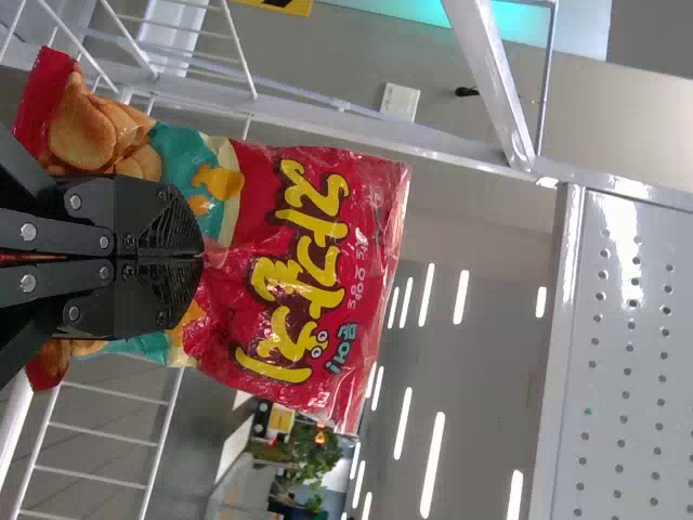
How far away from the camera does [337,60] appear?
1.471 m

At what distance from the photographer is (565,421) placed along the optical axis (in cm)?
28.6

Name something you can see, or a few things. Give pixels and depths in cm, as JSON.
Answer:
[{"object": "perforated white panel", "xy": [628, 324], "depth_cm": 30.1}]

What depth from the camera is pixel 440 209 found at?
4.489ft

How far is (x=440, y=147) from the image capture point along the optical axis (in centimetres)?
31.7

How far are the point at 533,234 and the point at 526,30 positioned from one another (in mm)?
740

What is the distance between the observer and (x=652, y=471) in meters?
0.284

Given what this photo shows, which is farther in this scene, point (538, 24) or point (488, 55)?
point (538, 24)

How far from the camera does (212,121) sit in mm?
1405

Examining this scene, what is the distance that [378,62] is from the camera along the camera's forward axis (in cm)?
147.1

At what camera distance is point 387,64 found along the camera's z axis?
4.820ft

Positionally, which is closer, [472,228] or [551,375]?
[551,375]

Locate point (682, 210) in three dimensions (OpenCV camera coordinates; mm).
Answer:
(256, -34, 319)

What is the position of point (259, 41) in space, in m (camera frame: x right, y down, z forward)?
(-0.303, -0.752, 1.484)

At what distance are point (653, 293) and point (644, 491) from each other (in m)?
0.135

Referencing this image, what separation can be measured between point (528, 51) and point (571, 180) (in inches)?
56.45

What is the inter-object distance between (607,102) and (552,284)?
149.2 centimetres

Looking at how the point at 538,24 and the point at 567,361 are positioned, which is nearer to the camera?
the point at 567,361
